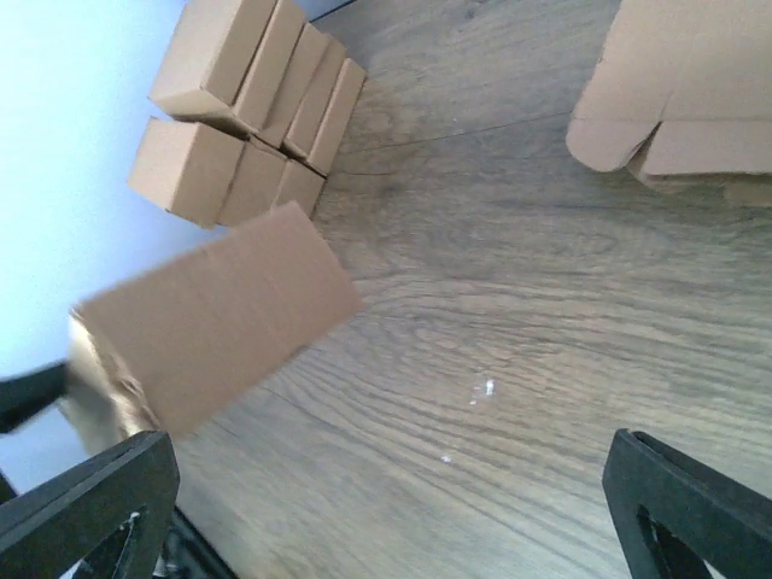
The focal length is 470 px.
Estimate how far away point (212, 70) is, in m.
0.45
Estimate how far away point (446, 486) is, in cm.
34.5
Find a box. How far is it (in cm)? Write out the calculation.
Location: (186, 162)
Edge pixels: (167, 210), (200, 123)
Size in the image = sqrt((200 - 167)^2 + (210 - 123)^2) = 93 px
Real size ≈ 8.9 cm
Distance = focal length * real size / size in the image = 470 * 8.9 / 93 = 45.0 cm
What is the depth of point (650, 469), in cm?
7.9
